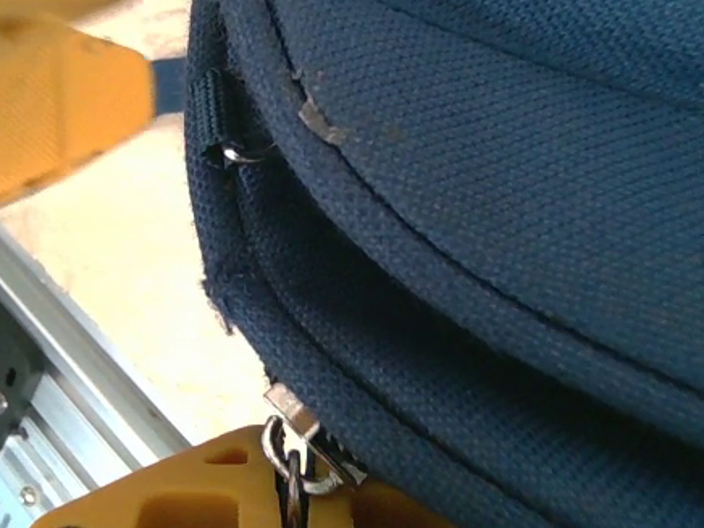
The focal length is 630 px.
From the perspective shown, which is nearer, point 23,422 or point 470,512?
point 470,512

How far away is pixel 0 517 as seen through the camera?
339mm

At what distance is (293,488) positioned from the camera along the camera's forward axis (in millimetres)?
72

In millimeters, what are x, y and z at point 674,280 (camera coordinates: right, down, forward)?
(35, 2, 72)

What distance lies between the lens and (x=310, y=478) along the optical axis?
7.2 cm

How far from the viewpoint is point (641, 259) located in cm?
7.3

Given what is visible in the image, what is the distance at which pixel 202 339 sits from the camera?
26.2cm

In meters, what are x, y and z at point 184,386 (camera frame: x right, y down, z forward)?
(-0.072, 0.053, 0.269)

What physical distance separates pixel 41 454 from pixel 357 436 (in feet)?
1.004

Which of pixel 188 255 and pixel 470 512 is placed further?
pixel 188 255

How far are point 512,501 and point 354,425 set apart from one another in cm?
1.7

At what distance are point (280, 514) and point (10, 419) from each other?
0.302m

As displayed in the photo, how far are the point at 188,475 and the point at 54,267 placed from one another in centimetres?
26.1

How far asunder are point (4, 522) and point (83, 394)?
0.109 metres

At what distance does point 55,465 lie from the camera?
312mm

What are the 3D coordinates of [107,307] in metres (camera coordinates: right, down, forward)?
(-0.114, 0.020, 0.286)

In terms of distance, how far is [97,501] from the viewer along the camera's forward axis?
68 millimetres

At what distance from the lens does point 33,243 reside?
0.306m

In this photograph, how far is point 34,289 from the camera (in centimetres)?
30.7

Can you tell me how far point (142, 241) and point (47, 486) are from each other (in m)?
0.146

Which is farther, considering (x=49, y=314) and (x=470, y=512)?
(x=49, y=314)
